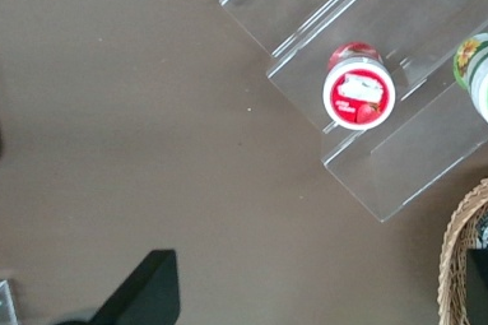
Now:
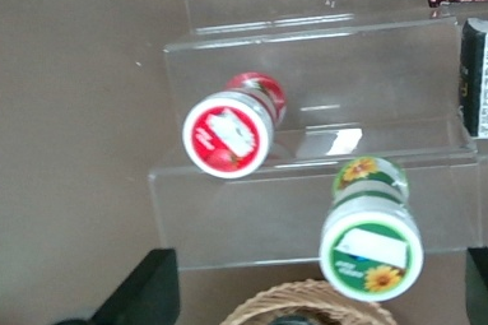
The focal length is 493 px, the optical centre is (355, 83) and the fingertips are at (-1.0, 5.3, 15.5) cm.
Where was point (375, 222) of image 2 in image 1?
out of view
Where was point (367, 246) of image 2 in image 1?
out of view
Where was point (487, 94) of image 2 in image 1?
out of view
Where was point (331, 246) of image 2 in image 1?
out of view
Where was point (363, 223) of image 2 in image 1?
out of view
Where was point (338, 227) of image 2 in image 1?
[483, 90]
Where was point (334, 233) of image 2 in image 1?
[483, 96]
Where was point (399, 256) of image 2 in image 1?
out of view
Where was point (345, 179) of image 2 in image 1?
[461, 65]
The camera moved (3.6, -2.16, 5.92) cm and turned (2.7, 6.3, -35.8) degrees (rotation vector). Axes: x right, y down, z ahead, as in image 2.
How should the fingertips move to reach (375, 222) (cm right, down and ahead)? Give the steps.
In image 1: out of view, so can't triangulate
Estimated depth ≈ 25.6 cm
Right of the camera = (x - centre x) × depth / focal length = (375 - 355) × 25.6 / 493 = 1.0 cm
Down from the camera = (y - centre y) × depth / focal length = (222 - 83) × 25.6 / 493 = 7.2 cm
Offset = (right, down, depth) - fingertips = (1.0, 7.2, 25.6) - (-1.0, 5.3, 15.5) = (2.0, 1.9, 10.1) cm
Between the fingers? no
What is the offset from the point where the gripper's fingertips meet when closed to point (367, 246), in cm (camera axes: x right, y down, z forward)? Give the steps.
In image 1: out of view, so can't triangulate
Estimated depth ≈ 25.7 cm
Right of the camera = (x - centre x) × depth / focal length = (367 - 355) × 25.7 / 493 = 0.6 cm
Down from the camera = (y - centre y) × depth / focal length = (246 - 83) × 25.7 / 493 = 8.5 cm
Offset = (right, down, depth) - fingertips = (0.6, 8.5, 25.7) - (-1.0, 5.3, 15.5) = (1.6, 3.2, 10.2) cm
Between the fingers? no
